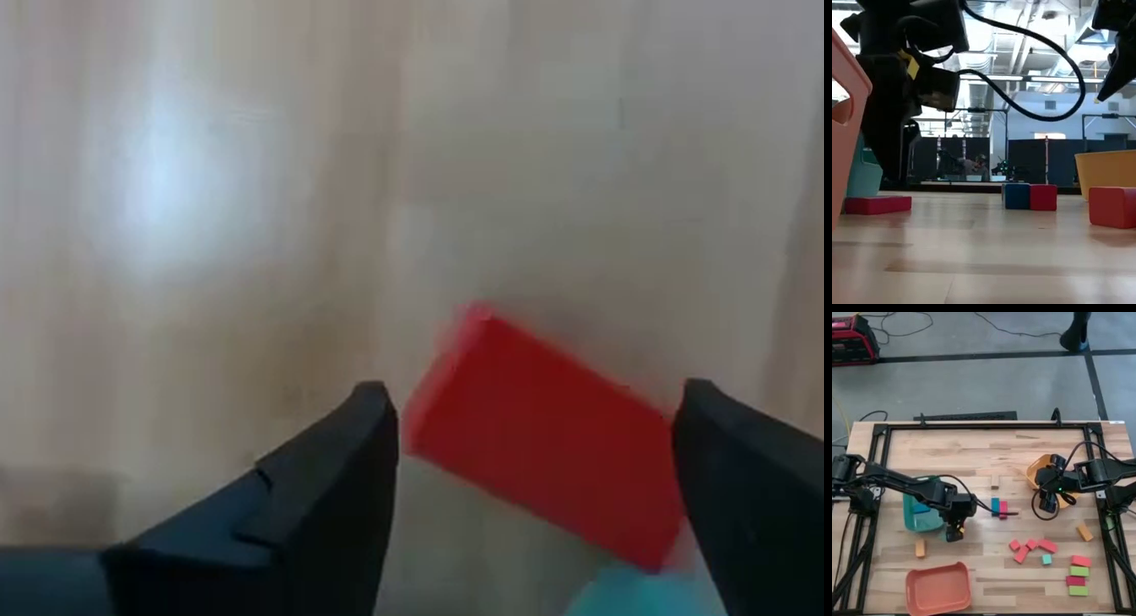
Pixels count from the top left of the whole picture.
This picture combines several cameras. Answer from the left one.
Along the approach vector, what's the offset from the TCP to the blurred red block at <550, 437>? approx. 12 millimeters
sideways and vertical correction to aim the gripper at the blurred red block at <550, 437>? right 5 millimeters / down 11 millimeters
